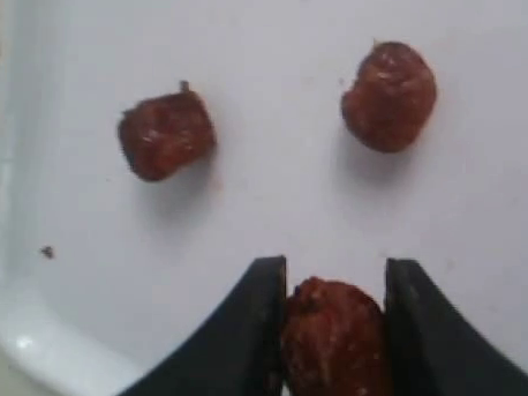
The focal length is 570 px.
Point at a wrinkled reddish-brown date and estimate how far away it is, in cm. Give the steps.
Location: (332, 338)
Edges: (283, 363), (386, 350)
Apparent size = √((386 − 283)² + (363 − 350)²) = 104 px
Actual size ≈ 1.9 cm
Distance from the camera = focal length × actual size ÷ apparent size = 570 × 1.9 ÷ 104 = 10.4 cm
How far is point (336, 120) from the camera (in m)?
0.15
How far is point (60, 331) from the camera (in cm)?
19.9
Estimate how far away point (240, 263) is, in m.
0.17
